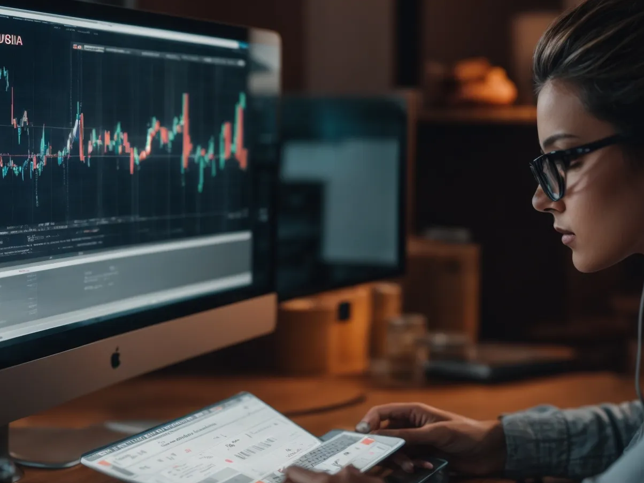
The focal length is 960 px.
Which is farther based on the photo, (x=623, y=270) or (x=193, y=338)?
(x=623, y=270)

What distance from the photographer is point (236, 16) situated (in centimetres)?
247

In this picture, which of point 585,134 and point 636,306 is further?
point 636,306

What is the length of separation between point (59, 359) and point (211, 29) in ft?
1.64

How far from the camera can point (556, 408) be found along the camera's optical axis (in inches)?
48.5

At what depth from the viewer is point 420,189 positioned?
9.32ft

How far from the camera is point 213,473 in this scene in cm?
93

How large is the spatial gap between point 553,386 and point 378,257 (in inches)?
18.8

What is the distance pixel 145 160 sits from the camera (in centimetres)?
120

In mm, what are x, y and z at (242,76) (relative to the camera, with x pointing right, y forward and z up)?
(-114, 1377, 235)

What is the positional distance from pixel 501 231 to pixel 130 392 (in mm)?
1569

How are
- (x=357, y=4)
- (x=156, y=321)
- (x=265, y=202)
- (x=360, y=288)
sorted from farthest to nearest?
(x=357, y=4) > (x=360, y=288) > (x=265, y=202) > (x=156, y=321)

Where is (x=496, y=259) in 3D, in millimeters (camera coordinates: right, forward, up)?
(522, 2854, -54)

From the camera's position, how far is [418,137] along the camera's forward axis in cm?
283

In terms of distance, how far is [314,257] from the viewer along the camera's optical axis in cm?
193

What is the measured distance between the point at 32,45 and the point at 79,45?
0.24ft

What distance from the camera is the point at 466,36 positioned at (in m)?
2.84

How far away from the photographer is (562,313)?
2.83 meters

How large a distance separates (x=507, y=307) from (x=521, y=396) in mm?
1331

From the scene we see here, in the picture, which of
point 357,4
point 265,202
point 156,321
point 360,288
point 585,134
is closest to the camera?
point 585,134

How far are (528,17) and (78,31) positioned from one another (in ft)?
6.29

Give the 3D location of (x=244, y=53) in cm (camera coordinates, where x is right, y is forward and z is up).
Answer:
(-11, 137, 27)
